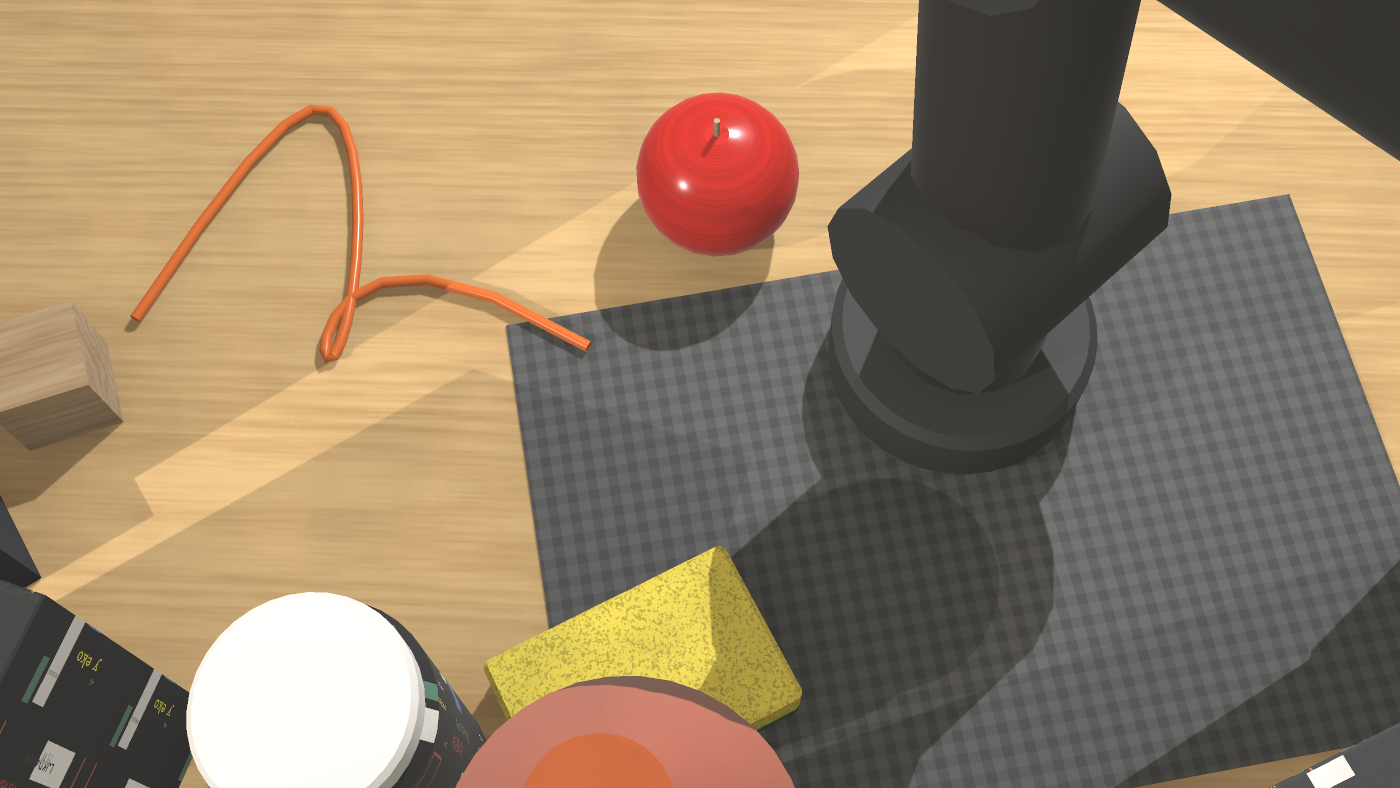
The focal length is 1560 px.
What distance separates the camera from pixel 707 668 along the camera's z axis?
1.935ft

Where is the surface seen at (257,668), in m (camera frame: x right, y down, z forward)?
(-0.135, 0.084, 0.475)

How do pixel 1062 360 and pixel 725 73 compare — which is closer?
pixel 1062 360

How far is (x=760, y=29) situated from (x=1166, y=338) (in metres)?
0.237

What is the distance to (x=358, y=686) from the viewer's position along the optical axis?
472 mm

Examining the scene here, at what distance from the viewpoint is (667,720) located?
352mm

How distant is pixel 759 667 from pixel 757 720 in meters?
0.020

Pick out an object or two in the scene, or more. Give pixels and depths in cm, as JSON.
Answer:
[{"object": "cube", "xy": [55, 377], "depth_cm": 62.9}]

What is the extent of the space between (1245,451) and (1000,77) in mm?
275

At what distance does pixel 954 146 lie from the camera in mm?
482

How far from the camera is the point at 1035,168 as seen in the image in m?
0.479

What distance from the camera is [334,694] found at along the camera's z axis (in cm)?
47.1

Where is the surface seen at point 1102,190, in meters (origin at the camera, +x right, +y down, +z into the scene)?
(0.137, -0.069, 0.530)

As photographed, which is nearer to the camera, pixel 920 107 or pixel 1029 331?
pixel 920 107

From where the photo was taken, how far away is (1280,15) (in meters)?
0.415

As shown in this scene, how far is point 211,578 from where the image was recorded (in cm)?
63.7

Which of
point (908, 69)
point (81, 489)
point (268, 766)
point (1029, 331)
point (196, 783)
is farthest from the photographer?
point (908, 69)
